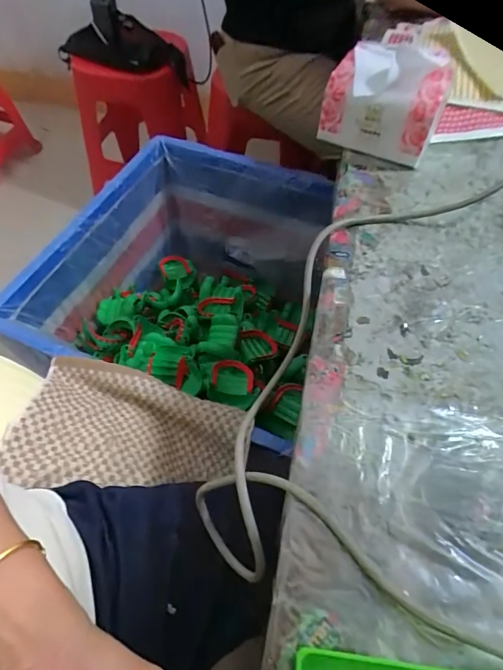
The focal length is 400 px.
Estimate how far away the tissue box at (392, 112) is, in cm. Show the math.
Endpoints: (405, 43), (371, 156)
Physical size ≈ 13.7 cm
Size in the image = sqrt((405 - 371)^2 + (156 - 43)^2) = 118 px
Distance from the camera = focal length * physical size / size in the image = 400 * 13.7 / 118 = 46.4 cm
